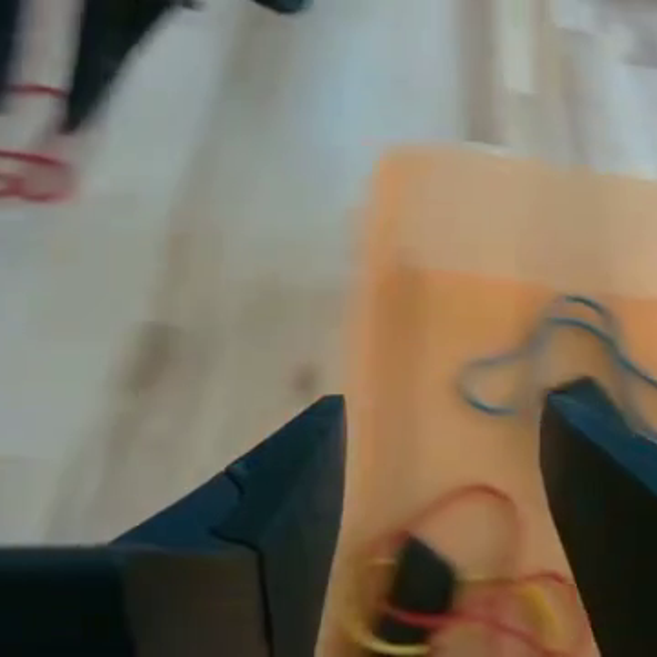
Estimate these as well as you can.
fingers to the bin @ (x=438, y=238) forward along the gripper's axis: 176mm
